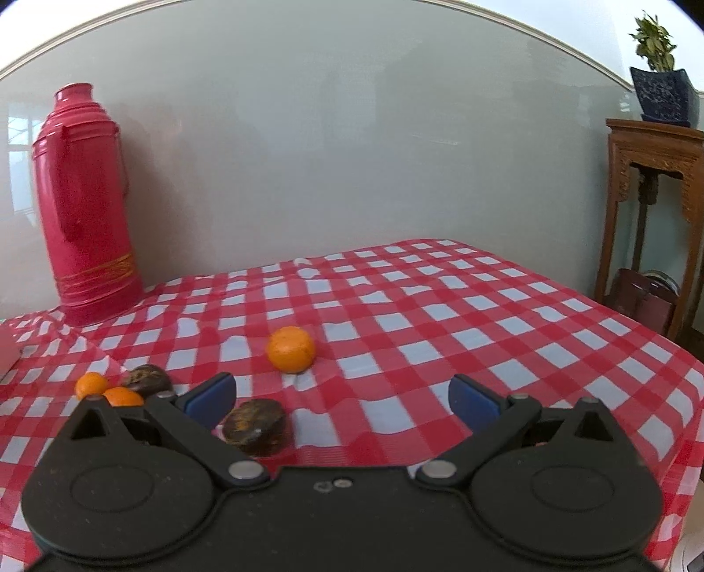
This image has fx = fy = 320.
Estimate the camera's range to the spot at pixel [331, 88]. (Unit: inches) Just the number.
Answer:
19.2
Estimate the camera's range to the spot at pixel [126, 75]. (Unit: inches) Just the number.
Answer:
14.7
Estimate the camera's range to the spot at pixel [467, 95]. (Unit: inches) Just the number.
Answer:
21.6
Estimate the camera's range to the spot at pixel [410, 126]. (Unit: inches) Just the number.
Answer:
21.5
